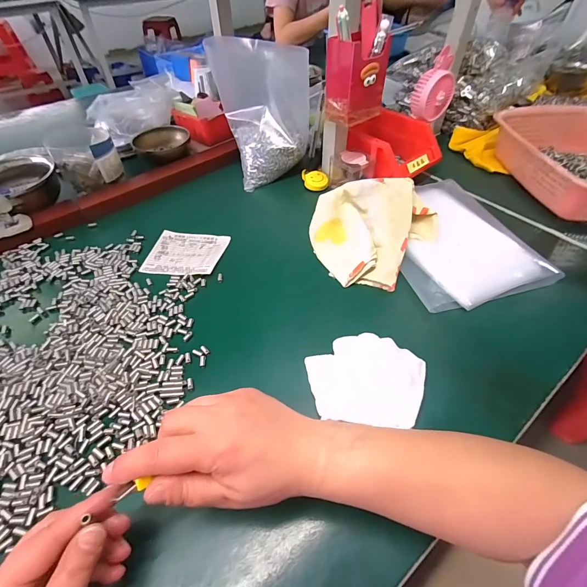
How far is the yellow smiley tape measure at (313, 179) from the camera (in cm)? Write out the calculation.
Opposite edges: (302, 179), (328, 179)
Real size ≈ 4.8 cm
Size in the image = 328 - 302 = 26 px
Focal length ≈ 330 px
Distance = focal length · real size / size in the image = 330 · 4.8 / 26 = 60.9 cm
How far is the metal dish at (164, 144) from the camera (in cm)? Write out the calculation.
Opposite edges: (132, 147), (190, 138)
Real size ≈ 11.6 cm
Size in the image = √((190 - 132)² + (147 - 138)²) = 59 px
Distance = focal length · real size / size in the image = 330 · 11.6 / 59 = 64.9 cm
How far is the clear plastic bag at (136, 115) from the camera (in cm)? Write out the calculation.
Opposite edges: (88, 121), (168, 82)
Real size ≈ 18.4 cm
Size in the image = √((168 - 88)² + (121 - 82)²) = 89 px
Distance = focal length · real size / size in the image = 330 · 18.4 / 89 = 68.2 cm
